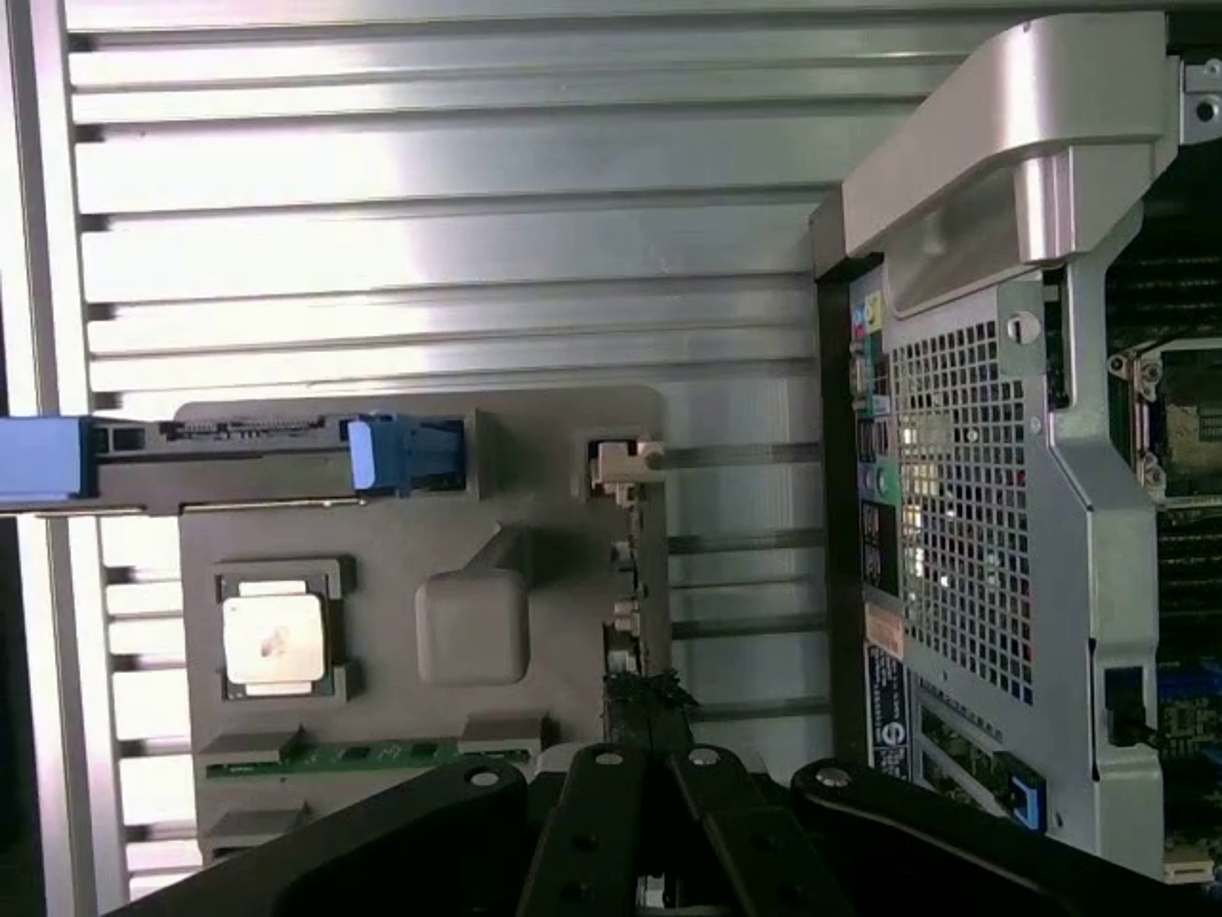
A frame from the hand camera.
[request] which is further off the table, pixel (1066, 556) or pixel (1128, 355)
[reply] pixel (1066, 556)
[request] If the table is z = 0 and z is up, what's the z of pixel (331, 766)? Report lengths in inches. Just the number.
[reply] 1.1
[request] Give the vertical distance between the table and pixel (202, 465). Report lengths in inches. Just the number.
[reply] 6.2
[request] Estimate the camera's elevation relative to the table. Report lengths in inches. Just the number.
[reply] 13.5
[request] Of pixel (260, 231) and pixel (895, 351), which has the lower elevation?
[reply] pixel (260, 231)
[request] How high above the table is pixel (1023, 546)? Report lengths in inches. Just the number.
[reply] 5.4
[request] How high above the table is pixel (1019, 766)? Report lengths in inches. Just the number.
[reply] 5.3
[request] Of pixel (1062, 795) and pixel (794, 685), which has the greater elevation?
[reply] pixel (1062, 795)
